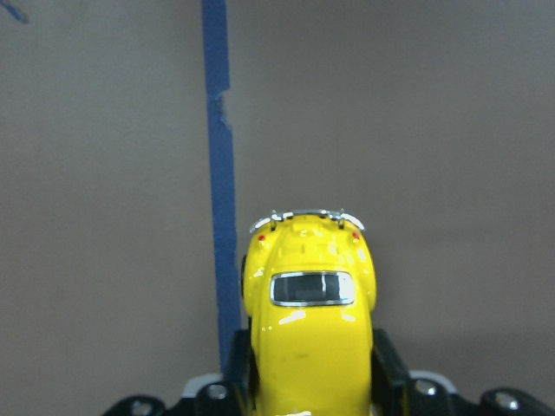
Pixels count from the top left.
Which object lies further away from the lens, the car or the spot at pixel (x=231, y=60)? spot at pixel (x=231, y=60)
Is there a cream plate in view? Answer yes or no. no
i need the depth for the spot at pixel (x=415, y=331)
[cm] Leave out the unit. 18
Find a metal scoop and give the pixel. no metal scoop in this image
